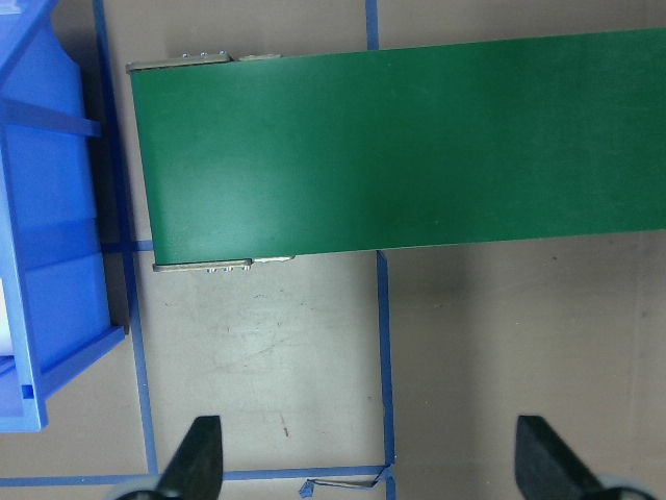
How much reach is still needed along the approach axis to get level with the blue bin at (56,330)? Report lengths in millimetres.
Approximately 211 mm.
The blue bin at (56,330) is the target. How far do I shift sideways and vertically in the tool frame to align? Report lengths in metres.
Left: 0.231 m, down: 0.028 m.
